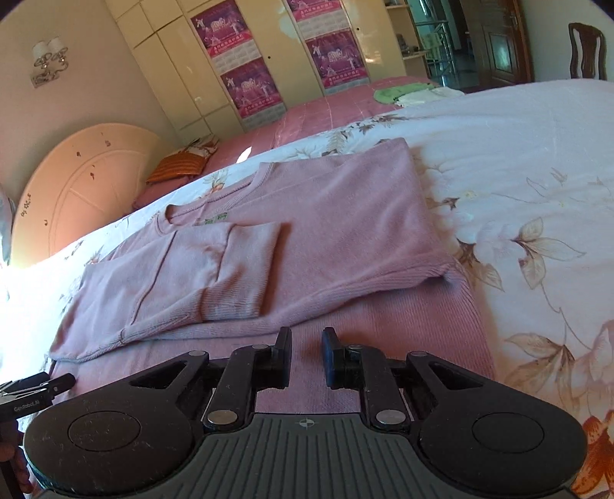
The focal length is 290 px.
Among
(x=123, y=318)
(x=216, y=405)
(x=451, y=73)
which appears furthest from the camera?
(x=451, y=73)

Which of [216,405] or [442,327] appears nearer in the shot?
[216,405]

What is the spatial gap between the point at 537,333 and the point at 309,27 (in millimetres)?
2410

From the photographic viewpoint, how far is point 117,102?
1.480 metres

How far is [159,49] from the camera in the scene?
5.341 feet

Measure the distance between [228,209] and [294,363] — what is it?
0.735 feet

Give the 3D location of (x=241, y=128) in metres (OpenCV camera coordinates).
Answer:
(-0.563, -1.202, 2.229)

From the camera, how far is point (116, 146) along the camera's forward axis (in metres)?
1.413

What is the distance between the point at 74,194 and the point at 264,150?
1.035 metres

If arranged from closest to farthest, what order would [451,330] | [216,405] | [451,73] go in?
1. [216,405]
2. [451,330]
3. [451,73]

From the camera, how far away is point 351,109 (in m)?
1.220

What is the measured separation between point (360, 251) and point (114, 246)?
1.498ft

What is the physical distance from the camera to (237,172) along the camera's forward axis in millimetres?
404

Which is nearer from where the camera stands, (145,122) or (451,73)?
(145,122)

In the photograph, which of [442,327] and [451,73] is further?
[451,73]

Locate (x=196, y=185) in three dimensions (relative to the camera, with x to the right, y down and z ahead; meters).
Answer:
(-0.186, -0.139, 0.445)

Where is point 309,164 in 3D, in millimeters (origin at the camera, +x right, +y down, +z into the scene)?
(2, -123, 325)

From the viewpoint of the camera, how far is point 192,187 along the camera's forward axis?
1.456 feet

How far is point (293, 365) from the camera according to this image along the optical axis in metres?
0.154

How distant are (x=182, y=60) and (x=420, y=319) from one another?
258.9 centimetres

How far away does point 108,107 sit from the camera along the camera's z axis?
139.6cm

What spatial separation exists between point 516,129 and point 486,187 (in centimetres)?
13.3

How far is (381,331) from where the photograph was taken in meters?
0.150
